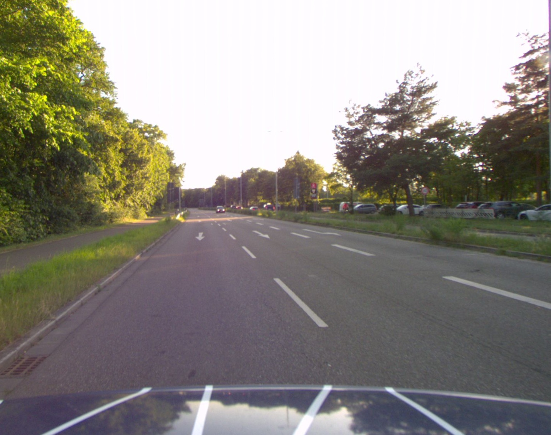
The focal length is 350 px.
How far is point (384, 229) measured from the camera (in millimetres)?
17612

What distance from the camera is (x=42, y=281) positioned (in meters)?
6.23

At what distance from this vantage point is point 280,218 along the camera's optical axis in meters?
36.7

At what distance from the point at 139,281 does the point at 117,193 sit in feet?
87.5

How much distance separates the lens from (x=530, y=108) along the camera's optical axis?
142 ft

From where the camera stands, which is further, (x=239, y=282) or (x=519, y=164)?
(x=519, y=164)

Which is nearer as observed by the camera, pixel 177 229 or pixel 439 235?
pixel 439 235

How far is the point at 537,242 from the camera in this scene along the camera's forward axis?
10.5 meters

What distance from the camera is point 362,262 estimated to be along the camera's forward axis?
33.7 ft

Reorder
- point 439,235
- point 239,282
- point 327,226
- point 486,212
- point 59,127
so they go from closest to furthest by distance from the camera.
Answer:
point 239,282, point 59,127, point 439,235, point 327,226, point 486,212

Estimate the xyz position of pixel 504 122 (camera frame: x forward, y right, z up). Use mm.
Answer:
(47302, 26121, 11338)

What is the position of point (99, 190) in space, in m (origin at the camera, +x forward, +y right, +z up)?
(22.83, -12.51, 1.92)

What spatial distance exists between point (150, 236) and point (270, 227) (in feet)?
33.9

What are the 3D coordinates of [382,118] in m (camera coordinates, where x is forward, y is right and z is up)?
(39.64, 10.66, 10.42)

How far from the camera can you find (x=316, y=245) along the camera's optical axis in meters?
14.3

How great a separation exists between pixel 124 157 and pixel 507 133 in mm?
46980

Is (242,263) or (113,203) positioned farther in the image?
(113,203)

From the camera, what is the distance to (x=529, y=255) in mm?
10347

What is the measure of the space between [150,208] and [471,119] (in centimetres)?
4827

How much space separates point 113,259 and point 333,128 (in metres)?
33.4

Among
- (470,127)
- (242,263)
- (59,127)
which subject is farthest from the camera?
(470,127)

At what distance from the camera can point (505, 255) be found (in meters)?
10.7

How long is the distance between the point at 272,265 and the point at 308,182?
227 ft
